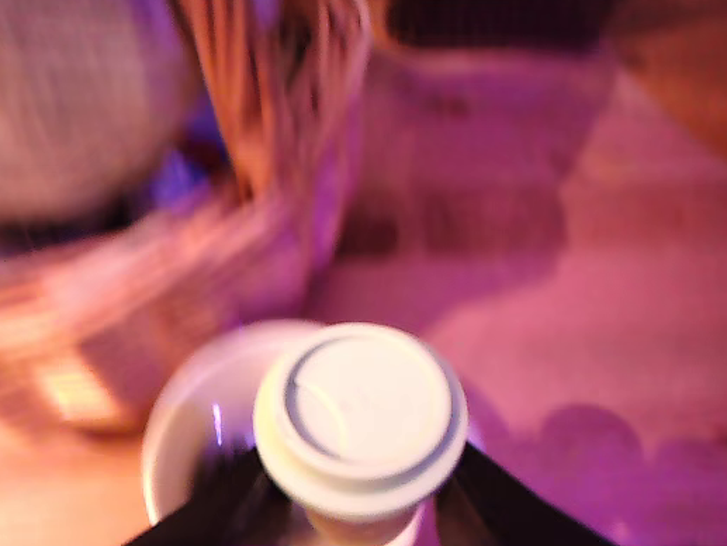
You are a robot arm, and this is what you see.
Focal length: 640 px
What's the z-distance of the red-and-black patterned coffee cup at pixel [364, 417] from the camera?
1) 6 cm 2) 9 cm
2
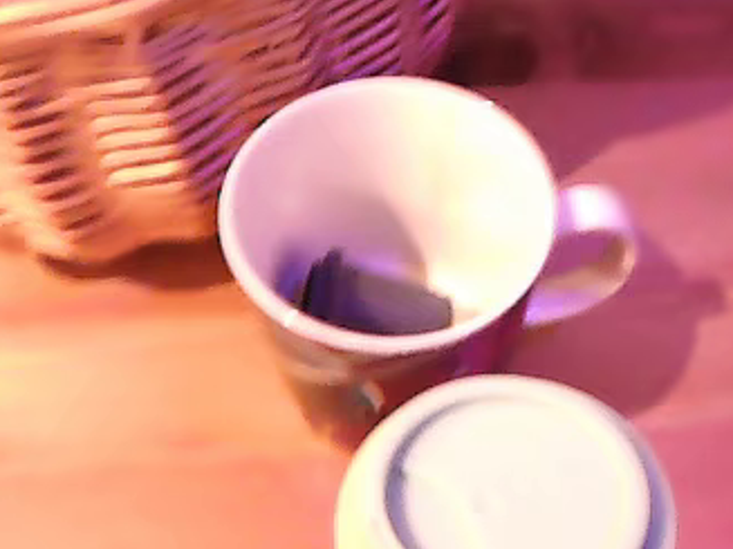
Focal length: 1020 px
What's the z-distance of the wicker basket at pixel [117, 90] from the camera?
1) 76 cm 2) 132 cm 3) 44 cm 4) 25 cm
4
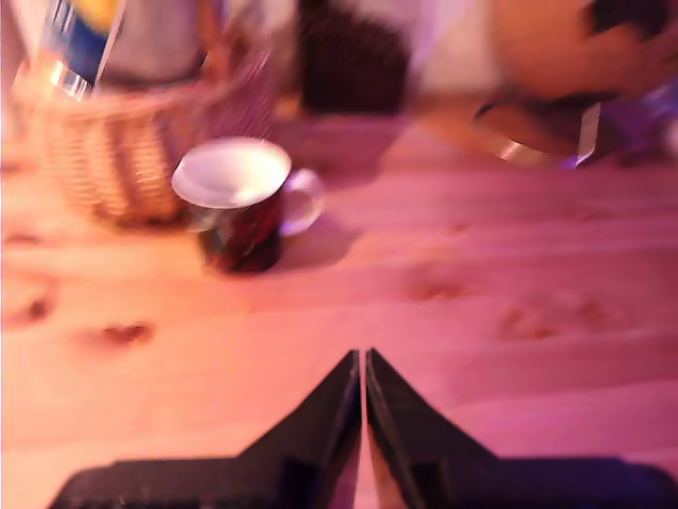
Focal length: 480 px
What's the z-distance of the spot at pixel [441, 301] from the camera?
1) 20 cm 2) 39 cm
2
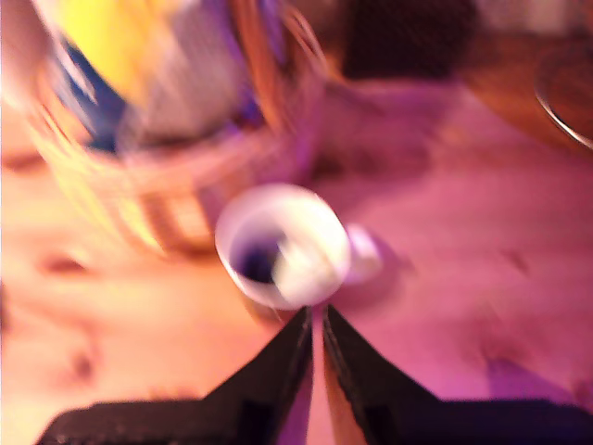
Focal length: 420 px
What's the z-distance of the spot at pixel [331, 337] from the camera?
1) 6 cm 2) 11 cm
2
